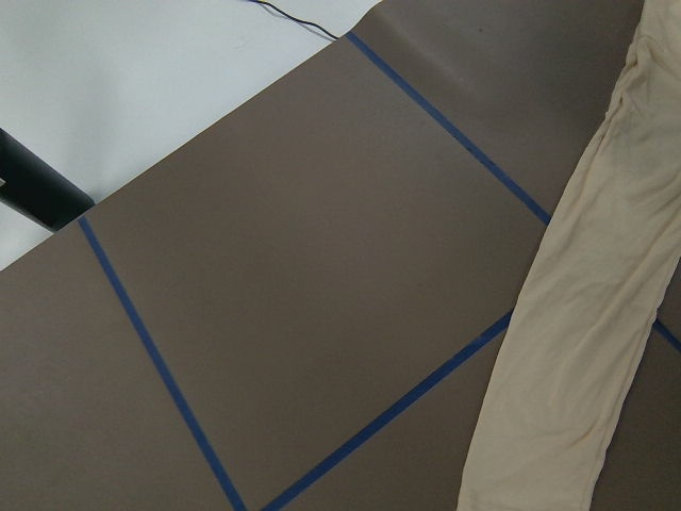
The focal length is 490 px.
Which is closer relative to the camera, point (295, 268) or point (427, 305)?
point (427, 305)

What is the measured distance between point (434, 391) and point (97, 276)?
389 mm

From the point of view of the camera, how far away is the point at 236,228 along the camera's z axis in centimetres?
55.4

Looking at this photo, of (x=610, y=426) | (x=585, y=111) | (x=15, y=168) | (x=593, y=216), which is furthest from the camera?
(x=15, y=168)

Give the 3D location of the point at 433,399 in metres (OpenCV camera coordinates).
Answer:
(0.086, 0.131, 0.460)

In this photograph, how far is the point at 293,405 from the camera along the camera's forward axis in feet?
1.563

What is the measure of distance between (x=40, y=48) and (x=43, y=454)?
0.708 m

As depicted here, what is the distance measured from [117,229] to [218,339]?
0.622ft

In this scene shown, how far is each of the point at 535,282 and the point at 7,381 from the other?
0.559 metres

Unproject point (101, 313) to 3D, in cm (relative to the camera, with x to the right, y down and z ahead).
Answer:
(-26.2, 6.0, 54.1)

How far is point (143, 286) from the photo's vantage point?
54.5 centimetres

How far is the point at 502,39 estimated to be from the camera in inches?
23.32

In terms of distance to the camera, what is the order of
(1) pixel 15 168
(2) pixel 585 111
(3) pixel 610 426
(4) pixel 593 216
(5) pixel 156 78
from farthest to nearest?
(5) pixel 156 78 > (1) pixel 15 168 > (2) pixel 585 111 > (4) pixel 593 216 > (3) pixel 610 426

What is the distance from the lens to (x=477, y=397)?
455 mm

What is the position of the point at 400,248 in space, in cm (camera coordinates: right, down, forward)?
(6.2, -1.0, 51.7)

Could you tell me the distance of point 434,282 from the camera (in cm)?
49.9

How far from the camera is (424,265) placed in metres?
0.507

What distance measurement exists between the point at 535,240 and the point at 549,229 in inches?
0.70

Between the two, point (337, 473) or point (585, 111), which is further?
point (585, 111)

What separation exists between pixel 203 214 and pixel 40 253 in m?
0.200

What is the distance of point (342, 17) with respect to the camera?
0.776 m

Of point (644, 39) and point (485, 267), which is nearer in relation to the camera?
point (485, 267)

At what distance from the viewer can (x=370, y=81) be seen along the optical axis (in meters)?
0.598
